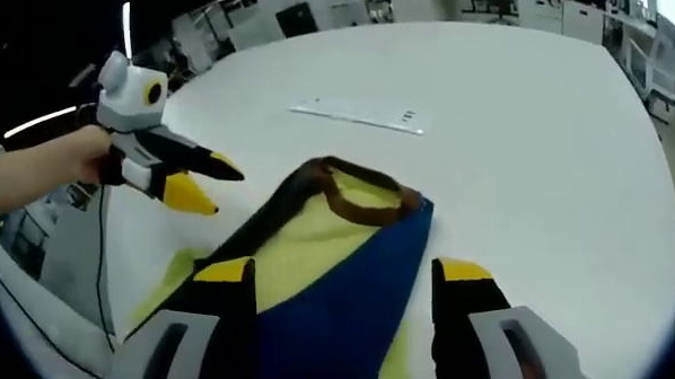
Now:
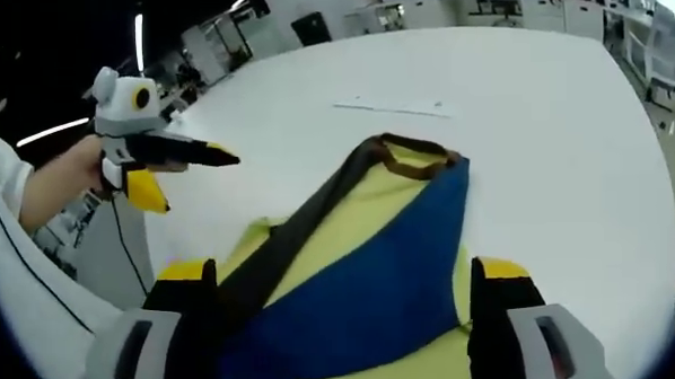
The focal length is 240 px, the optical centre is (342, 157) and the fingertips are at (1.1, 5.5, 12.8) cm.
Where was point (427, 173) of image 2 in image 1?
[376, 217]
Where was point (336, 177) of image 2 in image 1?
[266, 208]
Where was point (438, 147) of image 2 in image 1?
[392, 181]
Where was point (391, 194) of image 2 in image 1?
[331, 238]
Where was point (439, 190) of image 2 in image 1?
[390, 242]
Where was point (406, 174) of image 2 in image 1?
[349, 216]
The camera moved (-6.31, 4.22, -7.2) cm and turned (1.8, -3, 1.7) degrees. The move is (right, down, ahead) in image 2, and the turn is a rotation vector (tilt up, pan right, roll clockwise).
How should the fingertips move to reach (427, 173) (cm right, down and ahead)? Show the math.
Match in image 1: (376, 217)
Lens distortion: small
Without the rotation = (376, 217) rotated by (-1.8, 3, -1.7) degrees = (391, 224)
Parallax in y = 224 - 173 = 51 px
Pixels from centre = 224 - 157 = 67 px
Depth = (focal length * move down - pixels from centre * move ahead) / parallax = (240 * 4.22 - 67 * (-7.2)) / 51 = (1012.8 - (-482.4)) / 51 = 1495.2 / 51 = 29.3 cm
Right of the camera ≈ 10.7 cm
Down from the camera ≈ 2.0 cm
From the fingertips = (right, down, depth) - fingertips = (10.7, 2.0, 29.3) - (1.1, 5.5, 12.8) = (9.6, -3.5, 16.5) cm
Would the fingertips close on that exact spot? no
